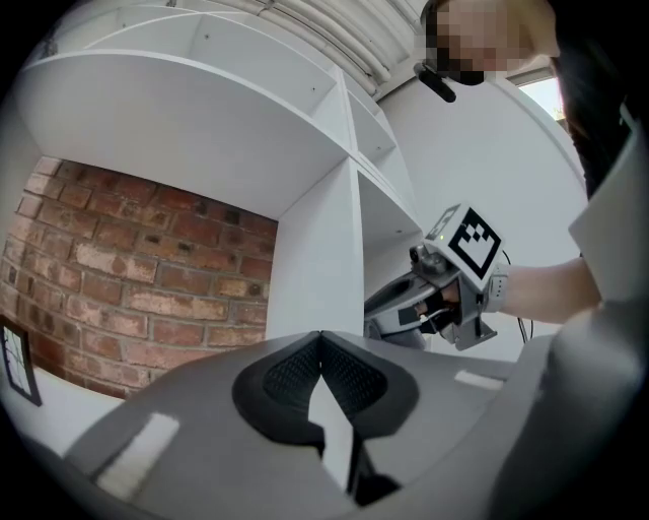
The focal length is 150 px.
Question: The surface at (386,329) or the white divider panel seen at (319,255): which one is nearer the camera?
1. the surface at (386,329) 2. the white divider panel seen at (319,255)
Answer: 1

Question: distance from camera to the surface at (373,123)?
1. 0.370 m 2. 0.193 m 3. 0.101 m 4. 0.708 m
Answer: 1

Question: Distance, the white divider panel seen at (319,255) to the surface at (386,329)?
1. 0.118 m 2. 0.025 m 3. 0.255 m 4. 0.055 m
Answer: 1

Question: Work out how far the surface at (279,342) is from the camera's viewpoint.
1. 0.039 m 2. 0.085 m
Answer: 2

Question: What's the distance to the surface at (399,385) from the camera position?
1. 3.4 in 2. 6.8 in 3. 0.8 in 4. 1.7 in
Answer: 4

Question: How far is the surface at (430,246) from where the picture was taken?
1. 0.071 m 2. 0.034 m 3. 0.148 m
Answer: 3

